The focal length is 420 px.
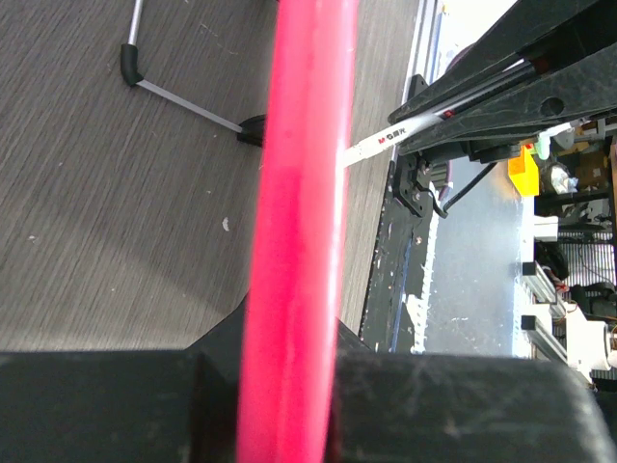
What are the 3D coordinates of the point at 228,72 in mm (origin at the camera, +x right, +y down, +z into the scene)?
(-64, -127, 332)

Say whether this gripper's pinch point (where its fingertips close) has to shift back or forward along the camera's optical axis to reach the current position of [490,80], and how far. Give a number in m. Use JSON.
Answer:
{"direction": "forward", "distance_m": 0.053}

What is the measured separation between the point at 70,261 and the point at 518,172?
85.9 centimetres

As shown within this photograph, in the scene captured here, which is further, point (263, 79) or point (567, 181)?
point (567, 181)

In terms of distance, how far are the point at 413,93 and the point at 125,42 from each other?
0.415 metres

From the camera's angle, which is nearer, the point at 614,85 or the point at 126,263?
the point at 614,85

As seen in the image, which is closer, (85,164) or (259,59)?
(85,164)

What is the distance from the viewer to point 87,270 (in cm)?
23.3

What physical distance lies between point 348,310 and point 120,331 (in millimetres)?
233

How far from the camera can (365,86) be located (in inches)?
19.45

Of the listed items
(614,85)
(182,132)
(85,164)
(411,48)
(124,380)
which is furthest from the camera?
(411,48)

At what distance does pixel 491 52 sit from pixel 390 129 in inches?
2.27

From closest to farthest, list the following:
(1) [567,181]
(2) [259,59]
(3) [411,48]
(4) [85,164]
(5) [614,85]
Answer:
1. (5) [614,85]
2. (4) [85,164]
3. (2) [259,59]
4. (3) [411,48]
5. (1) [567,181]

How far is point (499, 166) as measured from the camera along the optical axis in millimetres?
842

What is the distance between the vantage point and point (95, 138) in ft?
0.802

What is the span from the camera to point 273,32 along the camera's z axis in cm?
37.8

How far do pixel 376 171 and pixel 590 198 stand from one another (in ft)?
10.670

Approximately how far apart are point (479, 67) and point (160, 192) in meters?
0.201

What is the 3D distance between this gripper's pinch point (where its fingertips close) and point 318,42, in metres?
0.104

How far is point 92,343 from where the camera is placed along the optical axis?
0.755 feet

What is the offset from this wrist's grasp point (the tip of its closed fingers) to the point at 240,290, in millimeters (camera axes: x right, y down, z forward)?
(-42, 27, 168)

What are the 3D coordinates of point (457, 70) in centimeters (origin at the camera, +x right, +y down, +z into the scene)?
(7.1, -7.6, 20.2)

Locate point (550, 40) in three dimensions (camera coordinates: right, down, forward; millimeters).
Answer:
(104, -82, 183)

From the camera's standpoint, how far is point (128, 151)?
0.260m

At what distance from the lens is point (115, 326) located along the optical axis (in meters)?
0.241

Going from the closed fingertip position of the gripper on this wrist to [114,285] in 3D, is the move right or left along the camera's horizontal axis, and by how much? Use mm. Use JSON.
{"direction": "left", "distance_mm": 106}

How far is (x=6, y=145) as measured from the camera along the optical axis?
20.8 cm
